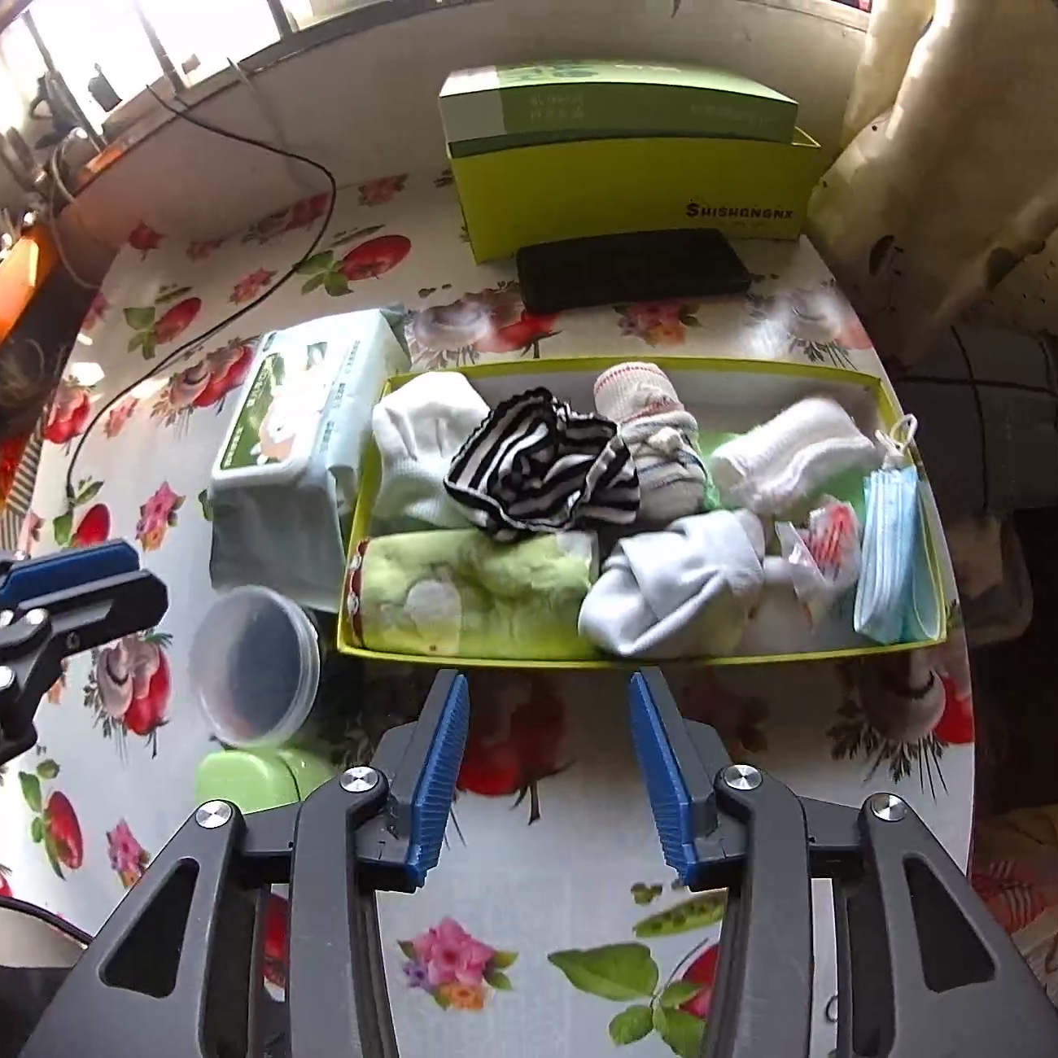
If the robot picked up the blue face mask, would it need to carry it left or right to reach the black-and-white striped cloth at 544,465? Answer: left
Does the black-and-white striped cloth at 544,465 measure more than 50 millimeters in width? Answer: yes
